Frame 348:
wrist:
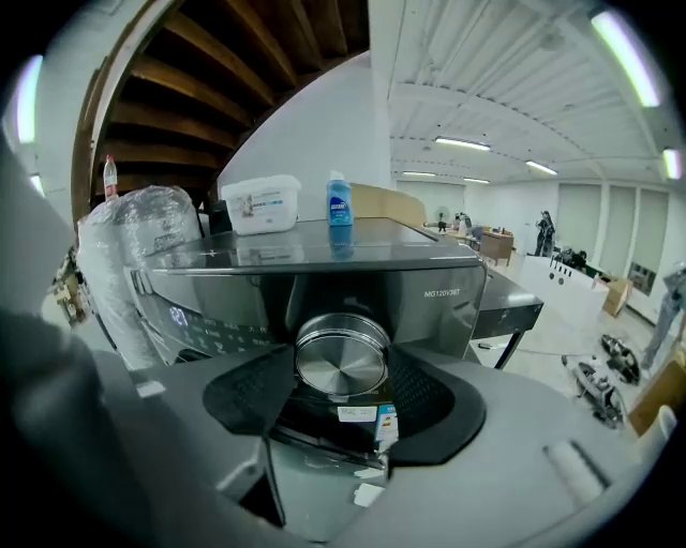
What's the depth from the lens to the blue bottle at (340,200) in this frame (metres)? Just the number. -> 0.311
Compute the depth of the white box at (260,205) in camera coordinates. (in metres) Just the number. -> 0.282
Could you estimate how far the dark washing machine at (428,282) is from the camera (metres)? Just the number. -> 0.091
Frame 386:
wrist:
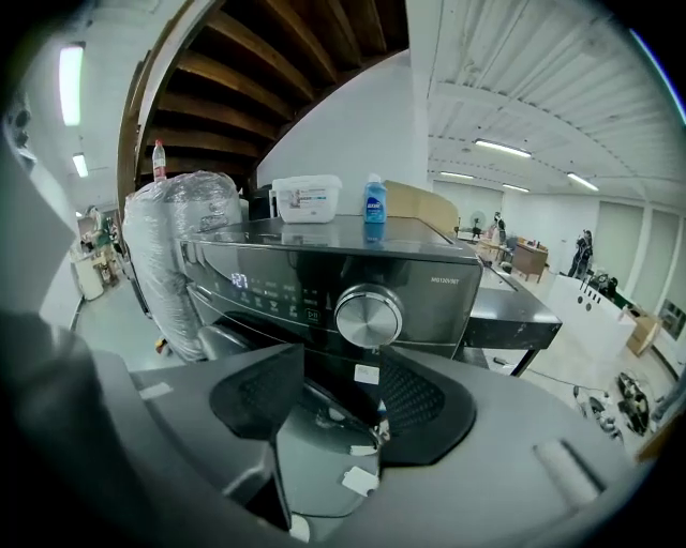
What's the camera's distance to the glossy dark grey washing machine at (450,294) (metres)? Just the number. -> 0.131
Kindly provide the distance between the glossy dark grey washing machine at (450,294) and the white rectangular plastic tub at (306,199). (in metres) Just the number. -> 0.335
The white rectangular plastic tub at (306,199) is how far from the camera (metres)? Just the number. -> 0.346
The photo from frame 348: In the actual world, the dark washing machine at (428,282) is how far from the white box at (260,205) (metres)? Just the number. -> 0.316
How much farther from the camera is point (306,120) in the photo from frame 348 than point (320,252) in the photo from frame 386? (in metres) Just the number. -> 1.004
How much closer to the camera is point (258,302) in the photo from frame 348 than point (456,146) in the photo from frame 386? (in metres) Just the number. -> 2.750
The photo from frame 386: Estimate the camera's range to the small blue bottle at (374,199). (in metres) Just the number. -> 0.349
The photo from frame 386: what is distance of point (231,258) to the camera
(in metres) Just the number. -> 0.194
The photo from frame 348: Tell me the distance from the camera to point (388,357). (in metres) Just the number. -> 0.093
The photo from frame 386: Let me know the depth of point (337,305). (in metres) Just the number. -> 0.147
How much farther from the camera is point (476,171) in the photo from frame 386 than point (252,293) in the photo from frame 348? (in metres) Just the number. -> 3.219
